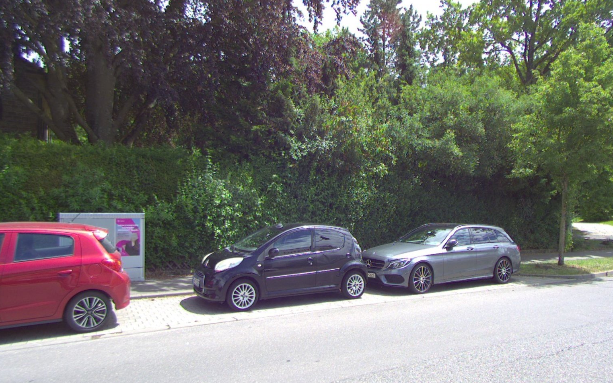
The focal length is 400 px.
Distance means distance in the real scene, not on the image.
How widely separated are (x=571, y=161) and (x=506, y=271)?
496 centimetres

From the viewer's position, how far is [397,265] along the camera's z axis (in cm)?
829

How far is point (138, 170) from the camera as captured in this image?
33.6ft

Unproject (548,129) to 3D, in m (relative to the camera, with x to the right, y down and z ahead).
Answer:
(7.55, -1.86, 12.41)

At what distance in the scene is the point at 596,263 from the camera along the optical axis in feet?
40.1

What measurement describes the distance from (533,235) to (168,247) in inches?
601

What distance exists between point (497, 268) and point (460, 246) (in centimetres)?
143

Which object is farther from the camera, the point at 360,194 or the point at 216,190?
the point at 360,194

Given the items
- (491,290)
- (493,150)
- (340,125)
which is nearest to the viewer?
(491,290)

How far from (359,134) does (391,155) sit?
1.24 metres

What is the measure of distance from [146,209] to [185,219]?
1.01 metres

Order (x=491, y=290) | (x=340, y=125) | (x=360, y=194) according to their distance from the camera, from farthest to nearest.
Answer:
(x=360, y=194), (x=340, y=125), (x=491, y=290)

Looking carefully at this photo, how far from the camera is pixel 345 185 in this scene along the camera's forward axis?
13038 millimetres

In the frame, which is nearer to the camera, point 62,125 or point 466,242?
point 466,242

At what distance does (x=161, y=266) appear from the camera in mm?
10051

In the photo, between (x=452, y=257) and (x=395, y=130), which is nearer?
(x=452, y=257)

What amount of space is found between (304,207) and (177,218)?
372 cm

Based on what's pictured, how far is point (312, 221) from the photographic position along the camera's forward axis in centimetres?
1208

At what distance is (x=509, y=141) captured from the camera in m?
12.7

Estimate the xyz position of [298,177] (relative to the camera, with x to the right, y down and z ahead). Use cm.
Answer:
(-25, -41, 1225)

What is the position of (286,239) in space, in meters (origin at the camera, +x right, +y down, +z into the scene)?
(-0.44, 1.01, 8.69)

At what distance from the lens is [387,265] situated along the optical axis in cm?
849

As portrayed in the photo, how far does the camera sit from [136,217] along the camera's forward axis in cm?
924
